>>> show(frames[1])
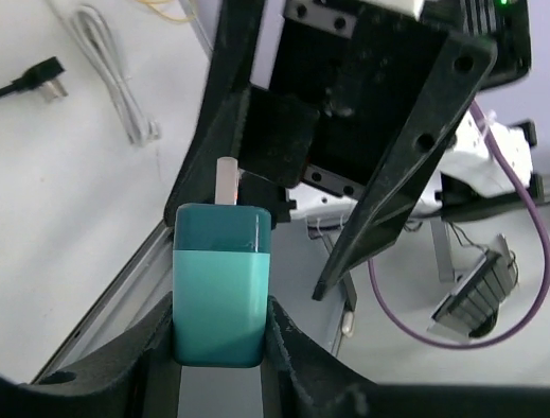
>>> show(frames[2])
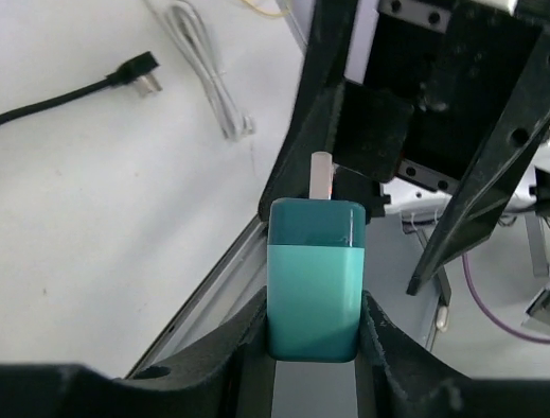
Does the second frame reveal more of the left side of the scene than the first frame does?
yes

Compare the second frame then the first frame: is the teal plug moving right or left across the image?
left

